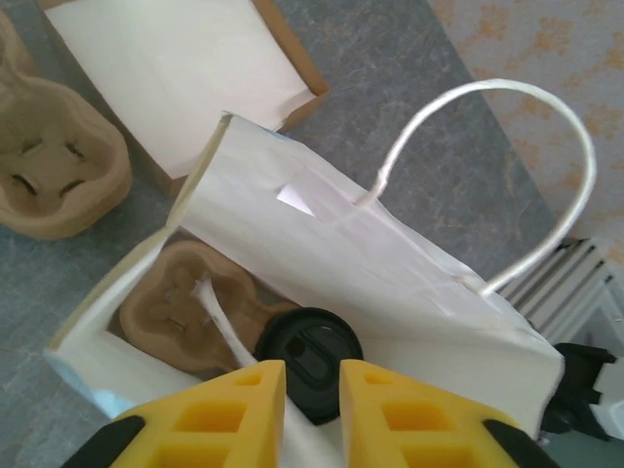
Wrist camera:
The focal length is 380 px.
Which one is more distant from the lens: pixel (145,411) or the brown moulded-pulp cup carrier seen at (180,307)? brown moulded-pulp cup carrier seen at (180,307)
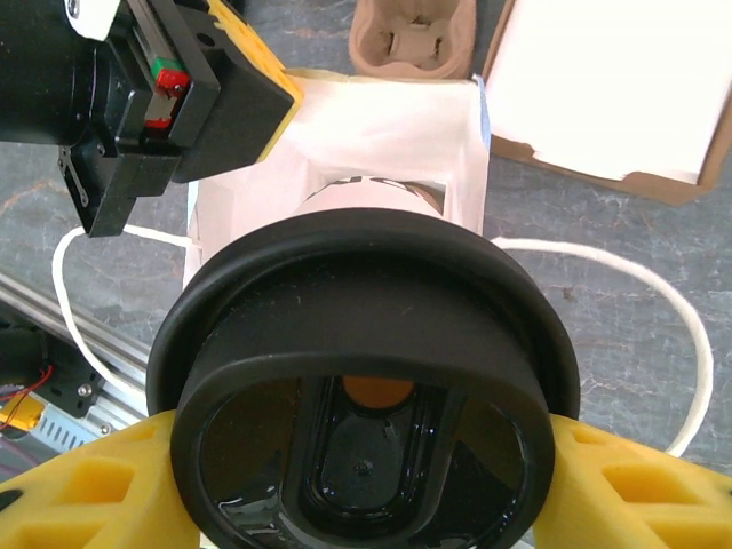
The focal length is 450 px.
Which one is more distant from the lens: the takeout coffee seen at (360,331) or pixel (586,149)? pixel (586,149)
